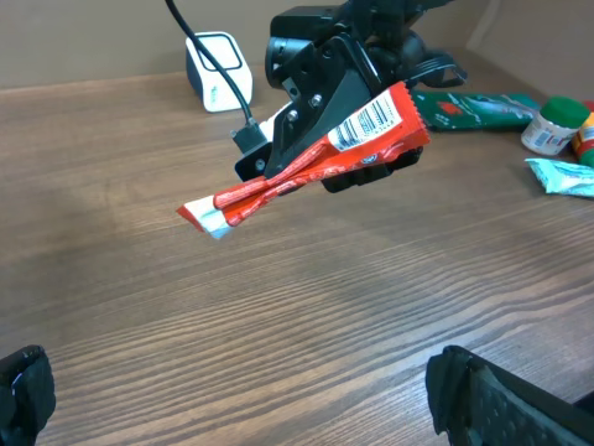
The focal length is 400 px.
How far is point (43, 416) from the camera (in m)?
0.093
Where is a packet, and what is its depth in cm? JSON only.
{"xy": [381, 131], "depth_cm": 18.8}
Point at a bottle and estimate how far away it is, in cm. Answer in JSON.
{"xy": [593, 138], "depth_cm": 67.9}
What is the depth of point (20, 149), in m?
0.560
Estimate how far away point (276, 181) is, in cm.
21.3
